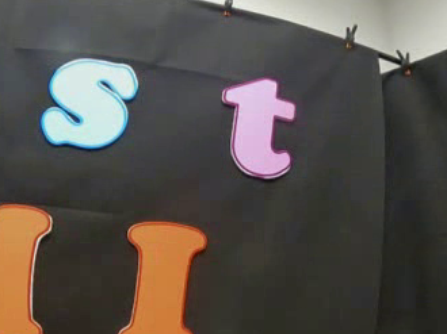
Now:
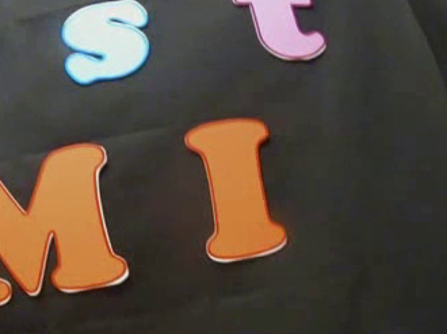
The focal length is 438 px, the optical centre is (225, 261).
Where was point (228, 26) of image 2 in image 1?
[208, 123]
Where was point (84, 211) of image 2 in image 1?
[16, 272]
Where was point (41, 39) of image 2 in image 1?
[30, 79]
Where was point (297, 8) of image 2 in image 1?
[278, 121]
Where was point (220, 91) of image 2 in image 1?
[176, 189]
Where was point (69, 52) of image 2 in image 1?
[51, 104]
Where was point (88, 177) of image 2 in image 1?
[29, 241]
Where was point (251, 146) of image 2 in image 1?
[186, 253]
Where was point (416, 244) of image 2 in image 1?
out of view
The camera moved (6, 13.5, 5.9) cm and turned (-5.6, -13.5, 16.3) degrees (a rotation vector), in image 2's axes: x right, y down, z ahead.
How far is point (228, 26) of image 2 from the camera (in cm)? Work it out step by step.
In image 1: (208, 123)
Lens distortion: too large to triangulate
Depth by eye ≈ 80.3 cm
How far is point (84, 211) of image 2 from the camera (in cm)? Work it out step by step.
In image 1: (16, 272)
Lens distortion: too large to triangulate
Depth by eye ≈ 79.0 cm
